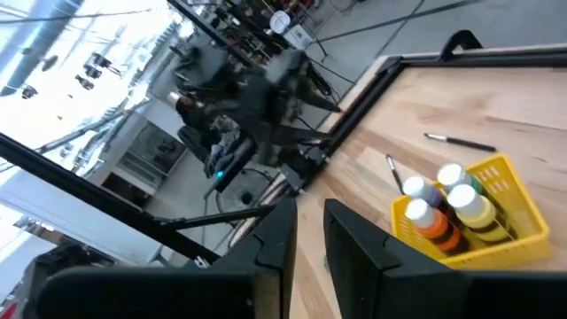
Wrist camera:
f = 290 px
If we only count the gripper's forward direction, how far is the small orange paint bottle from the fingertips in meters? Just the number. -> 0.172
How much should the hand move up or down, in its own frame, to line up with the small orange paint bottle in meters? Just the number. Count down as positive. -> 0.119
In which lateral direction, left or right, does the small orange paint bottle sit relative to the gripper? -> right
